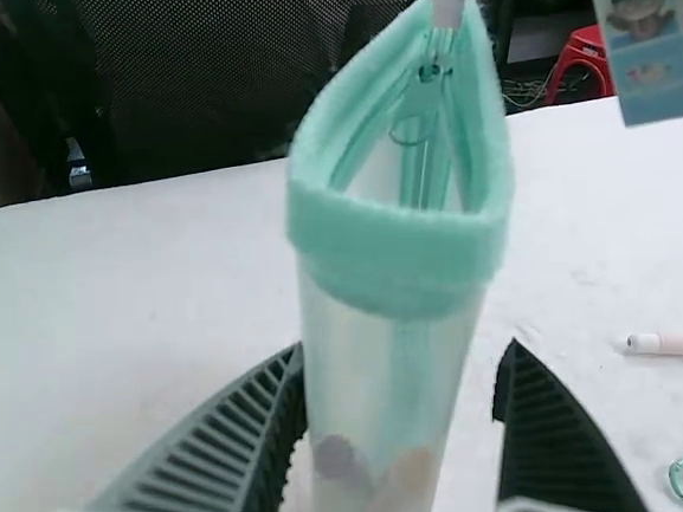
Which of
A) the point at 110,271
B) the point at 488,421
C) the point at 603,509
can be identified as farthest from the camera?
the point at 110,271

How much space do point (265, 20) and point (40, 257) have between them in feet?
1.076

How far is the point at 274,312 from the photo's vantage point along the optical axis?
34.7 centimetres

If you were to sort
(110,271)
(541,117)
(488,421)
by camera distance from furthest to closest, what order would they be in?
(541,117), (110,271), (488,421)

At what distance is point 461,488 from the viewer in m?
0.251

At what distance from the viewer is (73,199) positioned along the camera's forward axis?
18.23 inches

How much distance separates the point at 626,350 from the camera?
1.014 feet

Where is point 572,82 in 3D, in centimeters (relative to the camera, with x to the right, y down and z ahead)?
(64.4, -48.6, 149.7)

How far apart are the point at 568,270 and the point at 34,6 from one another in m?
0.531

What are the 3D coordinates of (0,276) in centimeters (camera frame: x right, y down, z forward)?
(-24.7, 1.5, 38.9)

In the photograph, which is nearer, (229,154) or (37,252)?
(37,252)

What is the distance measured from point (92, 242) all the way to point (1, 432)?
16.5 cm

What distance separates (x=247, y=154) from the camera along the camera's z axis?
681mm

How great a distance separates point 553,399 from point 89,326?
315 mm

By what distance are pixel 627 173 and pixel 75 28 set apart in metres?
0.537

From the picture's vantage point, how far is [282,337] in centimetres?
33.0

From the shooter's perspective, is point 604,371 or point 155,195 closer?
point 604,371

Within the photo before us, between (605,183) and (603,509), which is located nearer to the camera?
(603,509)

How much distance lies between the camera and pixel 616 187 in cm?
44.4

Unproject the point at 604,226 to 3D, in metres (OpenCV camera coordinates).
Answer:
(0.197, -0.022, 0.403)

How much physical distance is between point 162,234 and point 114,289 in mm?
64

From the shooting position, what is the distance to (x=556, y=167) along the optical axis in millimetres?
475

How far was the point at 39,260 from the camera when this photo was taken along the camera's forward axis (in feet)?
1.316
